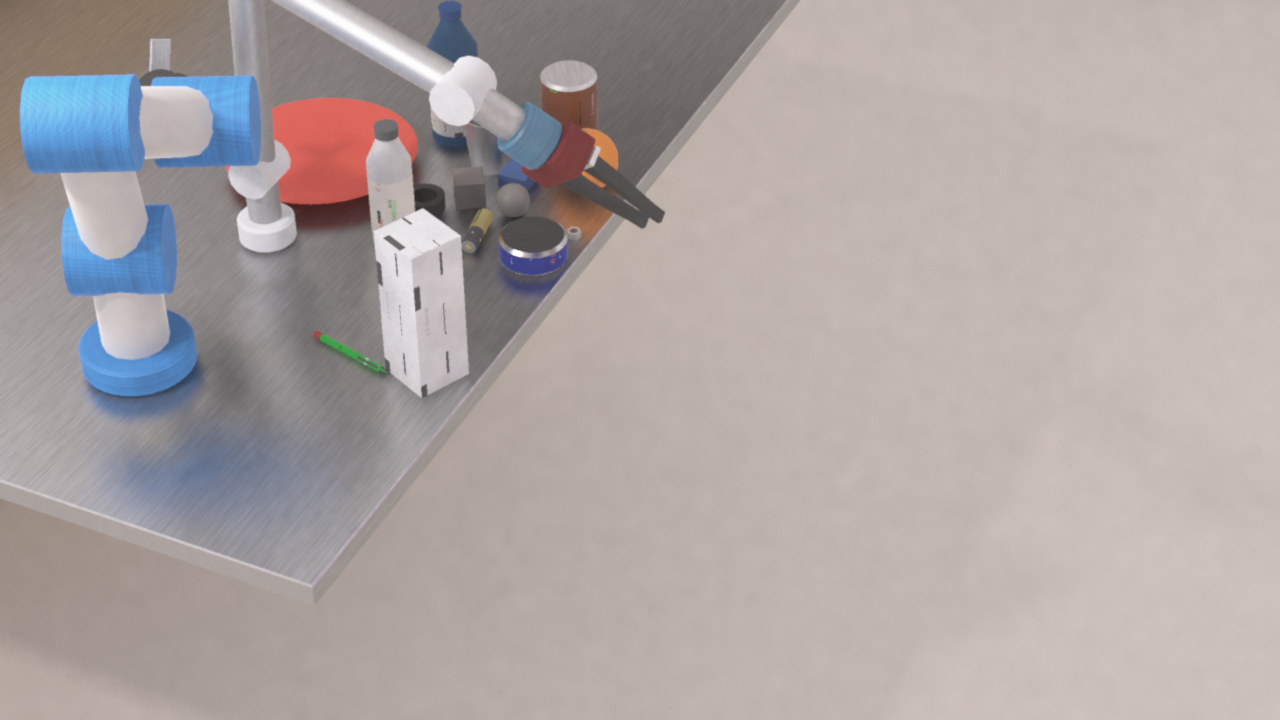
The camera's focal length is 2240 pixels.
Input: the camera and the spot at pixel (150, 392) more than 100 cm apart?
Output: yes
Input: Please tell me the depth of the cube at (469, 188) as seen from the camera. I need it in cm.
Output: 283 cm
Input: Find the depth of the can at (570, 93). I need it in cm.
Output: 288 cm
